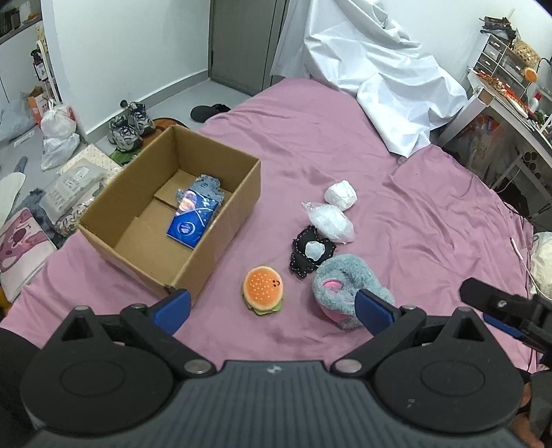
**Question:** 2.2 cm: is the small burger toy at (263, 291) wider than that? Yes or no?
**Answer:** yes

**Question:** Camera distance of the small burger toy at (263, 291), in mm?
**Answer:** The small burger toy at (263, 291) sits 300 mm from the camera.

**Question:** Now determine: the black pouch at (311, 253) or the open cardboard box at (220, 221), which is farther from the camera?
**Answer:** For the black pouch at (311, 253) versus the open cardboard box at (220, 221), the deeper object is the black pouch.

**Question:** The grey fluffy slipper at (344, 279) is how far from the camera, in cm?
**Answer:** Looking through the camera, the grey fluffy slipper at (344, 279) is about 28.7 cm away.

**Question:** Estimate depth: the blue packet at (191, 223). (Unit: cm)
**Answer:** The distance from the camera to the blue packet at (191, 223) is 33.0 cm.

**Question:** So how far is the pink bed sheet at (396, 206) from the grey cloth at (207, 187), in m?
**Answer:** The grey cloth at (207, 187) lies at a distance from the pink bed sheet at (396, 206) of about 0.324 m.

